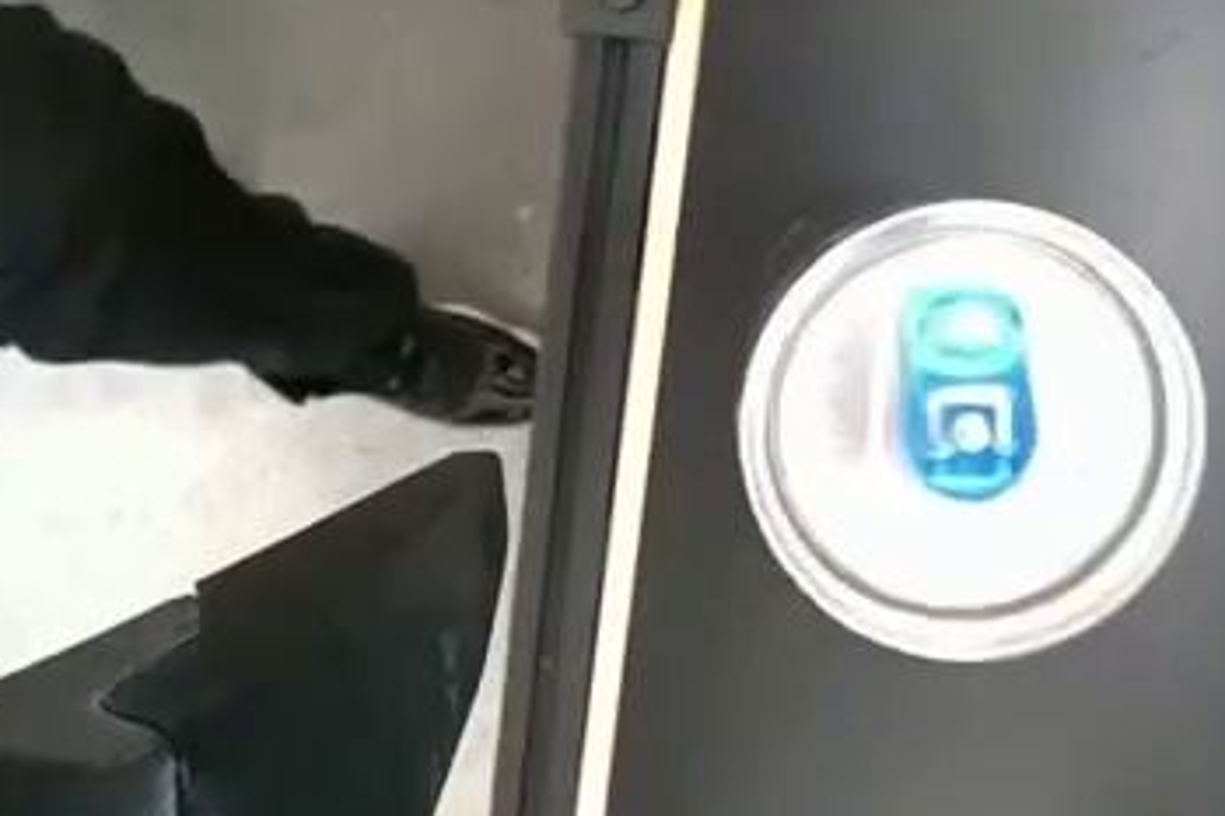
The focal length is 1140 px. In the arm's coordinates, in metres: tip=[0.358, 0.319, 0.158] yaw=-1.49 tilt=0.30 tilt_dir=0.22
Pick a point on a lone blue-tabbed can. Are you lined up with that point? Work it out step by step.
Lone blue-tabbed can: at (971, 418)
Spot straight below the gripper: (865, 459)
Gap right in the picture ≈ 0.011 m
Gap up in the picture ≈ 0.005 m
Picture right, in the arm's axes = (cos(yaw), sin(yaw)) = (cos(-1.49), sin(-1.49)) = (0.081, -0.997)
Picture up, in the arm's axes = (-sin(yaw), cos(yaw)) = (0.997, 0.081)
Move = gap right × picture right + gap up × picture up = 0.011 × (0.081, -0.997) + 0.005 × (0.997, 0.081) = (0.006, -0.011) m
Target = tip + move = (0.358, 0.319) + (0.006, -0.011) = (0.364, 0.308) m
Length of the move = √(0.006² + (-0.011)²) = 0.013 m
Lined up (within 0.02 m)? 0.013 < 0.02, so yes
